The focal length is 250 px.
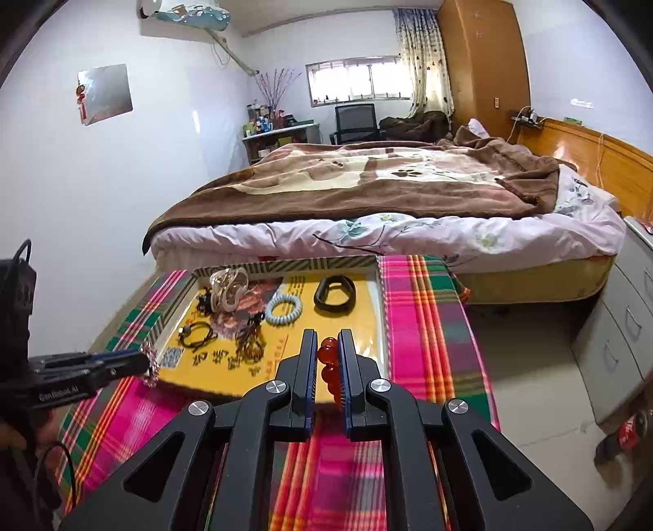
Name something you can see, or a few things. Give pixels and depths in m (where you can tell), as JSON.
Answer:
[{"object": "drink can", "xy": [629, 433]}, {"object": "red bead bracelet", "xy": [329, 362]}, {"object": "bed", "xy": [367, 196], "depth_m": 0.812}]

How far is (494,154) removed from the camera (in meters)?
1.133

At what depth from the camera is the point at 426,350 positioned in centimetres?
26.2

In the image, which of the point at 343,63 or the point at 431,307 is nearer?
the point at 431,307

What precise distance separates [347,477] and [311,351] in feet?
0.517

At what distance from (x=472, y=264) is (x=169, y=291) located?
71.2 cm

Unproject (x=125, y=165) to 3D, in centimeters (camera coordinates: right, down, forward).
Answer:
(-121.8, -66.7, 107.2)

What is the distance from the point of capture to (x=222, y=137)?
199.2cm

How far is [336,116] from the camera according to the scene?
232.0cm

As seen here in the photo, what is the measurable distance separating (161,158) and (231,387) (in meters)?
1.777

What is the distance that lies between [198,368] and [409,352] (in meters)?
0.260

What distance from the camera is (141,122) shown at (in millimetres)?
1096

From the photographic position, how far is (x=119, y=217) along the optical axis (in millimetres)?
1098

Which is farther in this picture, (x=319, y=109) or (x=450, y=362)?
(x=319, y=109)

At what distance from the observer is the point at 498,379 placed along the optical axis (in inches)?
25.07

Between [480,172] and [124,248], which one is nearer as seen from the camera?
[480,172]

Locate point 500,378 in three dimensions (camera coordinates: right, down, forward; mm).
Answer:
(591, 348, 640)

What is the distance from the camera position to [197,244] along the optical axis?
750 mm
